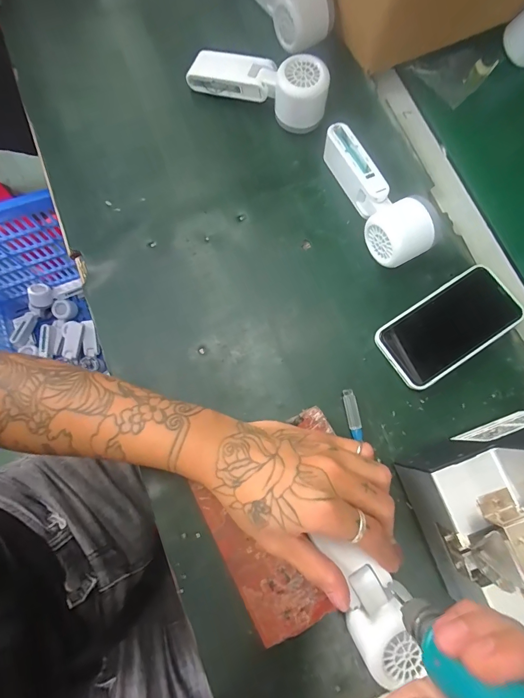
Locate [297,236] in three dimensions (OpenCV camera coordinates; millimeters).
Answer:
(39, -125, 401)

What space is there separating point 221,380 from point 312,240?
0.186m

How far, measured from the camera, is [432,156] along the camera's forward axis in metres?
0.431

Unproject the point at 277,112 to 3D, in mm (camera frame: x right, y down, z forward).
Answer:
(18, -271, 413)

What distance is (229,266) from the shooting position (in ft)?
1.291

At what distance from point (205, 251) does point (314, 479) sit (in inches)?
10.41

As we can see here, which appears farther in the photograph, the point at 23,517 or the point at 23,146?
the point at 23,146

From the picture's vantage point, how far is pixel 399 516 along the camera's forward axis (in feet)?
1.116

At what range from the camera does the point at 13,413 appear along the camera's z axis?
280mm

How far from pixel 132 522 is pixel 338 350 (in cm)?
35.6

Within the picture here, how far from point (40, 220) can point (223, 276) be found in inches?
26.58

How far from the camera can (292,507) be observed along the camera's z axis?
0.778 ft

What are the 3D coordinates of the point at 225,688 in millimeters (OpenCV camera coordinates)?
(-31, 292, 310)

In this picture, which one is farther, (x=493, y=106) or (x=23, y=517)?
(x=493, y=106)

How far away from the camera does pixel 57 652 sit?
0.338 meters

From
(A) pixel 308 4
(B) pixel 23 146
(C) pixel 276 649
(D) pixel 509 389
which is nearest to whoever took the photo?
(C) pixel 276 649

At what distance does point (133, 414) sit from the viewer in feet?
0.916

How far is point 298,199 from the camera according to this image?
406mm

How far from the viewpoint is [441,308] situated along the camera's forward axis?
37.6 cm

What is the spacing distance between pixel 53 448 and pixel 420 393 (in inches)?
13.32

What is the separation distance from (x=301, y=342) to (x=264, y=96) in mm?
286

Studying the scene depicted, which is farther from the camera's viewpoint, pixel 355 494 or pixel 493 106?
pixel 493 106

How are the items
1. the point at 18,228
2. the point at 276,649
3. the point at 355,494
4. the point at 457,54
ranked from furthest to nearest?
the point at 18,228 > the point at 457,54 > the point at 276,649 > the point at 355,494
